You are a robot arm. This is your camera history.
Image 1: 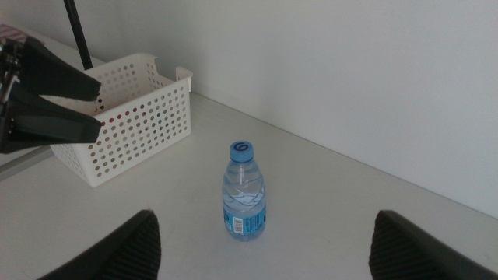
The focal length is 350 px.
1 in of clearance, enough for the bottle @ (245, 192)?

No.

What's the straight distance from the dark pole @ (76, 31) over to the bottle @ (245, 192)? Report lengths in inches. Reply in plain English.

In the real scene, the dark pole @ (76, 31) and the bottle @ (245, 192) are separated by 19.8 in, point to point.

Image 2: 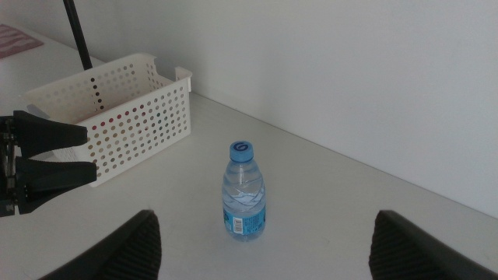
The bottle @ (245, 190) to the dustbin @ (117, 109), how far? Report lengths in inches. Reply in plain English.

The 3D distance between the bottle @ (245, 190) and the dustbin @ (117, 109) comes to 10.7 in.

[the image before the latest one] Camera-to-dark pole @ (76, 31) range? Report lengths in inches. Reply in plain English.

The camera sees the dark pole @ (76, 31) at a depth of 27.9 in.

